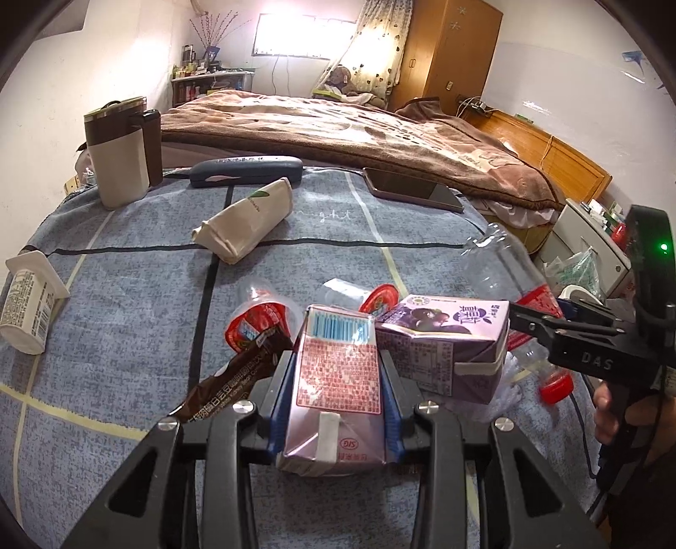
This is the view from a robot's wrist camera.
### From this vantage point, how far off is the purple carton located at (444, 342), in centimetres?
about 10 cm

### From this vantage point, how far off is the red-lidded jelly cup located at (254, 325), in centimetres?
about 14 cm

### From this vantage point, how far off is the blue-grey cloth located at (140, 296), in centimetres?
about 16 cm

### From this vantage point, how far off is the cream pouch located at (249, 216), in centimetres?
about 19 cm

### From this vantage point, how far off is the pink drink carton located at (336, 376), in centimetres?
about 10 cm

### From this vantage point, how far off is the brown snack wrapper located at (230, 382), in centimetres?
about 12 cm

